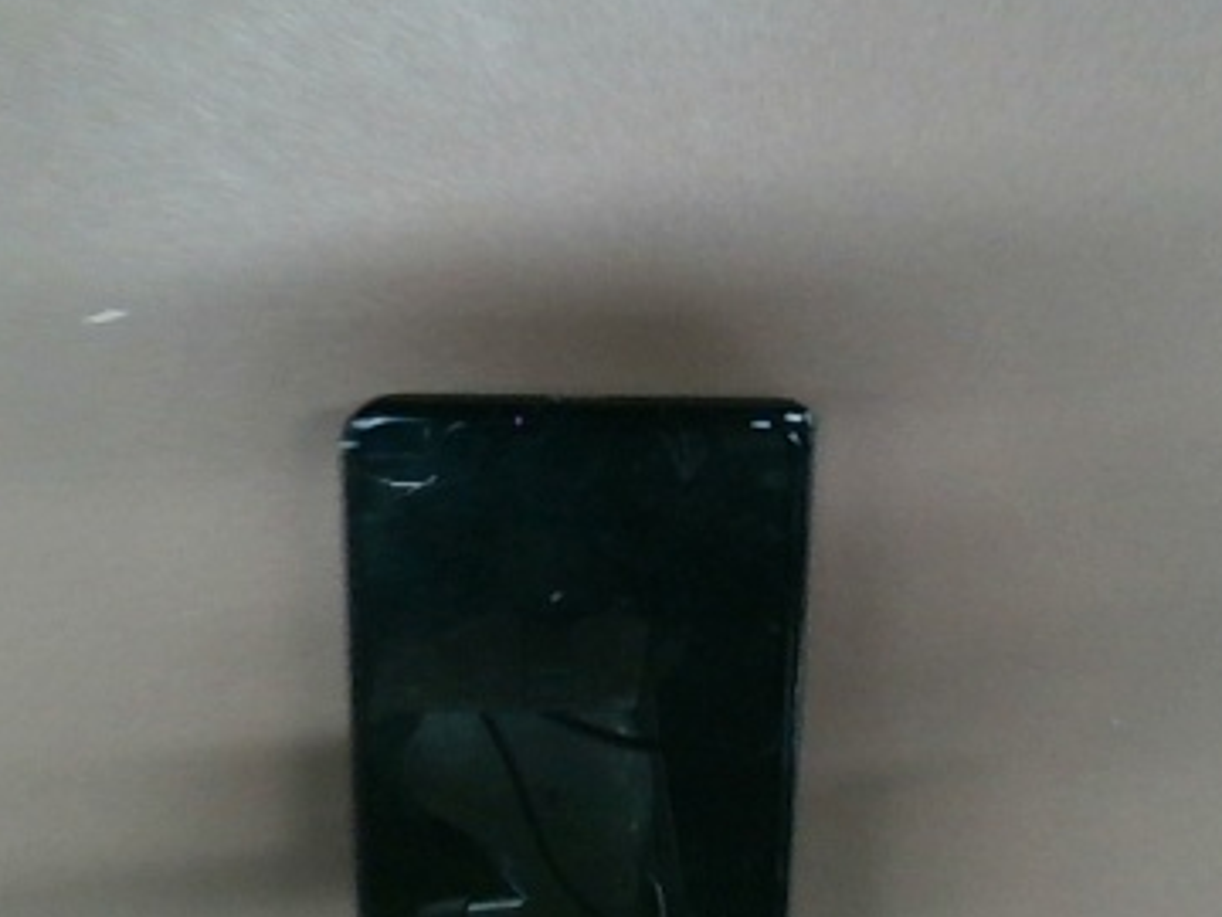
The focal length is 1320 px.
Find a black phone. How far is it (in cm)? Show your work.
Pixel: (571, 568)
Endpoints: (358, 840), (789, 840)
Apparent size = 789 - 358 = 431 px
Actual size ≈ 6.8 cm
Depth = focal length × actual size / apparent size = 1320 × 6.8 / 431 = 20.8 cm
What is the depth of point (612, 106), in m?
0.194
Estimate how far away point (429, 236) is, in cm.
19.7
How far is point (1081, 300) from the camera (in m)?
0.204
